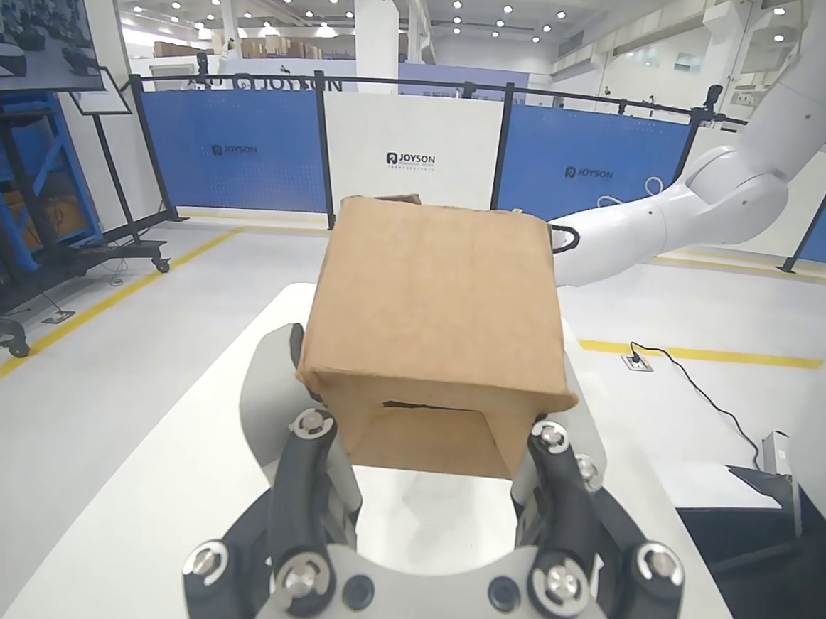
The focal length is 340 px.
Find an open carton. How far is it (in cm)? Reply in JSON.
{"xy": [433, 326], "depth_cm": 10.3}
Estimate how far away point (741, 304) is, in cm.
233.0
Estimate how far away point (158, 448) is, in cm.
36.1
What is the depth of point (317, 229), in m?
3.096
